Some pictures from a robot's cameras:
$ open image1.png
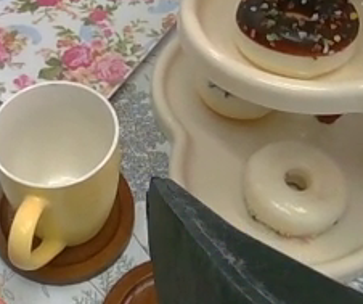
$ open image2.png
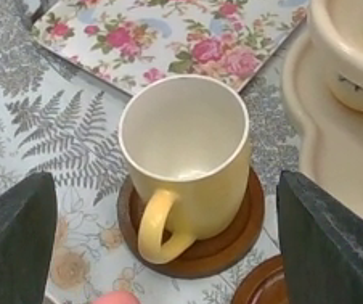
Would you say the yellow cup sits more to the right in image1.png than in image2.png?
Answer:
no
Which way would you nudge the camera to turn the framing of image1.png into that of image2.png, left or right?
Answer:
left
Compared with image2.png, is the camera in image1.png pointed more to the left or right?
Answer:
right
